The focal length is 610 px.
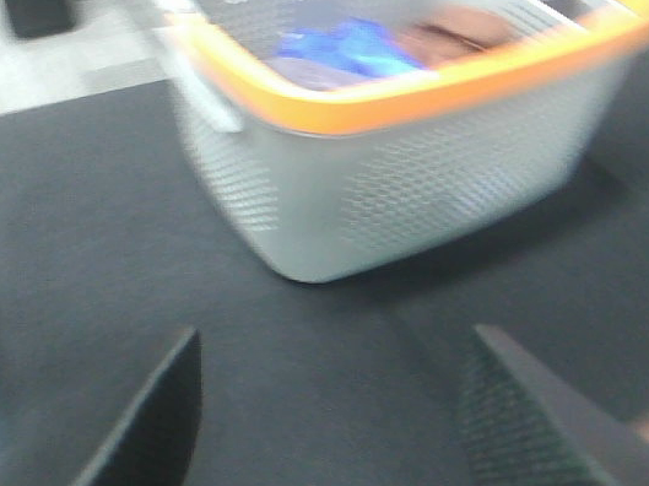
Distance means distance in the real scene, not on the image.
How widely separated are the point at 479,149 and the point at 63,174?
35.3 cm

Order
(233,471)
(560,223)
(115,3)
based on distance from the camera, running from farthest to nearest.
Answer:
1. (115,3)
2. (560,223)
3. (233,471)

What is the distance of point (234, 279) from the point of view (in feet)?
1.574

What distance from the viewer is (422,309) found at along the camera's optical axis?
477mm

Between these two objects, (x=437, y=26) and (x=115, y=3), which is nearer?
(x=437, y=26)

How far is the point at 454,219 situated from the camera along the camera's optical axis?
0.482 metres

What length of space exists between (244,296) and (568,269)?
0.271 meters

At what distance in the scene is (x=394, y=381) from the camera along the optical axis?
437 millimetres

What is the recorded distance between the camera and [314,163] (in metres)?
0.369

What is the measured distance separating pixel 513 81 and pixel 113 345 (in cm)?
32.2

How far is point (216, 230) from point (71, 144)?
0.170 meters

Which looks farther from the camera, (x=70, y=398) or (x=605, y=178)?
(x=605, y=178)

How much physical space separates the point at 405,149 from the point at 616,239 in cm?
27.0

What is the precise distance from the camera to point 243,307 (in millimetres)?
464

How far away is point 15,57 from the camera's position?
6.585 ft

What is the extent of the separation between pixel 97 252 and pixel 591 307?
1.292ft

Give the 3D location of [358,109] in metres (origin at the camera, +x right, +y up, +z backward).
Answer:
(0.019, 0.074, -0.337)

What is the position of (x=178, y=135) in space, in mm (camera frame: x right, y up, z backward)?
(-139, 102, -582)

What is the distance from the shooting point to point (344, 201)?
0.401 metres

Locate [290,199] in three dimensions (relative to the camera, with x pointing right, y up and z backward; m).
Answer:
(-0.022, 0.028, -0.399)

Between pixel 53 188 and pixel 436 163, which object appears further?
pixel 53 188

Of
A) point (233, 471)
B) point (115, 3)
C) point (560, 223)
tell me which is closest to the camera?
point (233, 471)

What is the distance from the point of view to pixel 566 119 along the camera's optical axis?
464mm
